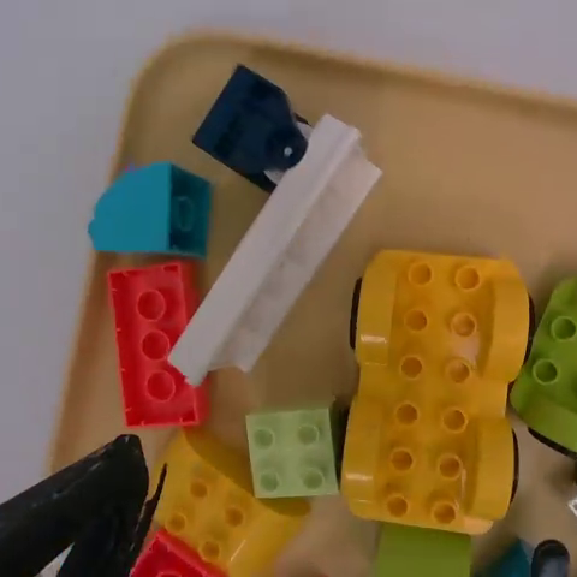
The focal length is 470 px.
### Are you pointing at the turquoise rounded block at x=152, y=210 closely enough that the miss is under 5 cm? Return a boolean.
False

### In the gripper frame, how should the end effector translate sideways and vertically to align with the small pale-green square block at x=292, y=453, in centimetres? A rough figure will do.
It's 2 cm left and 6 cm down.

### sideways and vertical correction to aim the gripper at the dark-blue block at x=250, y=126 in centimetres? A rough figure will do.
That's 4 cm left and 5 cm up.

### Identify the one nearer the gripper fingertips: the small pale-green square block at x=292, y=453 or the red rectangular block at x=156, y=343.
Go with the small pale-green square block.

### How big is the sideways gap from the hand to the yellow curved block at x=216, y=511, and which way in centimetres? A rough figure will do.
My estimate is 5 cm left.

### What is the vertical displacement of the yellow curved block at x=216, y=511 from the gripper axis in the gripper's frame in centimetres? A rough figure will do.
Just 8 cm down.

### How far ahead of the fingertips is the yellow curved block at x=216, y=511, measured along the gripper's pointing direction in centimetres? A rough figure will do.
About 5 cm, forward only.

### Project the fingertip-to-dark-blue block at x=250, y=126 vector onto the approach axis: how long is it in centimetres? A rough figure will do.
The dark-blue block at x=250, y=126 is 10 cm ahead.

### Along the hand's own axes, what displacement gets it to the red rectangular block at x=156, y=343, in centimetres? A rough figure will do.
Shift 8 cm left, 3 cm down and 9 cm forward.

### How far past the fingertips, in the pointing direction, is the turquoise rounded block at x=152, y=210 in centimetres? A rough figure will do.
Close to 10 cm.

